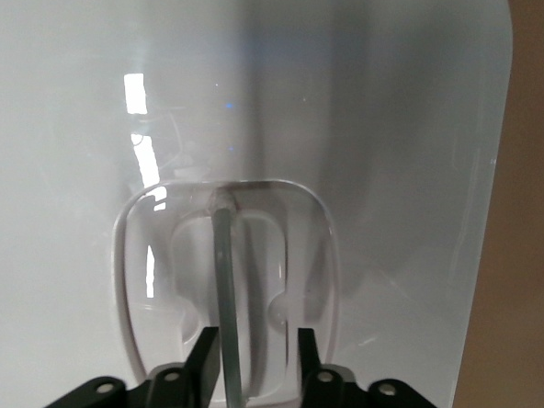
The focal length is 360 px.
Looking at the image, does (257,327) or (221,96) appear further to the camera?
(257,327)

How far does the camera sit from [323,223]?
17.6 centimetres

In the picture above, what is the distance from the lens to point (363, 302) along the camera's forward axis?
190mm

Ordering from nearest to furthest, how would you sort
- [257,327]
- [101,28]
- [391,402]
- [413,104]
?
[391,402] → [101,28] → [413,104] → [257,327]

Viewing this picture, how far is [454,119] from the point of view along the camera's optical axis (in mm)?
167

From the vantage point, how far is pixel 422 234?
0.182 metres

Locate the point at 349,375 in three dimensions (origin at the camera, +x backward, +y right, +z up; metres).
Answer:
(-0.127, 0.028, -0.063)

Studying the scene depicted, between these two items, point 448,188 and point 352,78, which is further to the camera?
point 448,188

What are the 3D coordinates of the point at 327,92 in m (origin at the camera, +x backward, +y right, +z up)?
(-0.155, 0.024, 0.048)

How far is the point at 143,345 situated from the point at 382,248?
0.436ft

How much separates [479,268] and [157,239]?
0.184m

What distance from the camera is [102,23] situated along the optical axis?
141 millimetres

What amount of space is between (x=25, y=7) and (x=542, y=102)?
0.234 meters

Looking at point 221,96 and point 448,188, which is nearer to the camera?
point 221,96

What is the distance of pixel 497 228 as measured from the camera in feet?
0.660

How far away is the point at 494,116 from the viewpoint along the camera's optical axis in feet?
0.562

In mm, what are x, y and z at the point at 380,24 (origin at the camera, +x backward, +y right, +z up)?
(-151, 46, 76)

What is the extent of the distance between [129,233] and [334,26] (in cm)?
12.9

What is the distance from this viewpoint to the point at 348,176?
169 mm

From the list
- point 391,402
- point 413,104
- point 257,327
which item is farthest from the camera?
point 257,327

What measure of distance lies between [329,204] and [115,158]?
0.327 feet

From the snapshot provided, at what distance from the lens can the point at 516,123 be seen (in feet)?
0.581

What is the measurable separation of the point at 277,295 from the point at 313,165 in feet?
0.230
